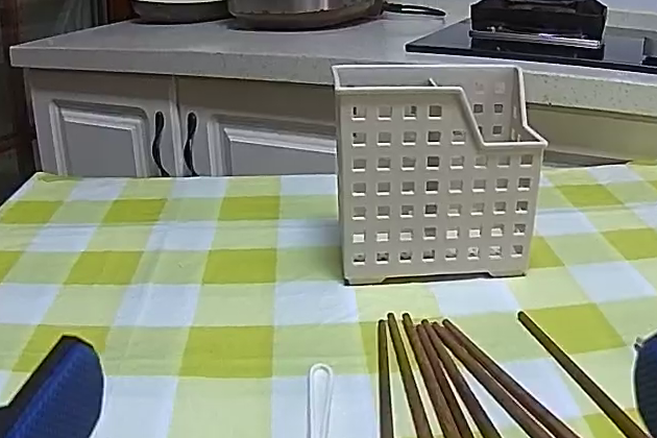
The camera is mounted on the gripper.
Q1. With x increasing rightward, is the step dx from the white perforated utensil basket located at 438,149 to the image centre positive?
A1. no

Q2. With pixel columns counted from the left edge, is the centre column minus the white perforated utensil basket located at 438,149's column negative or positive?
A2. negative

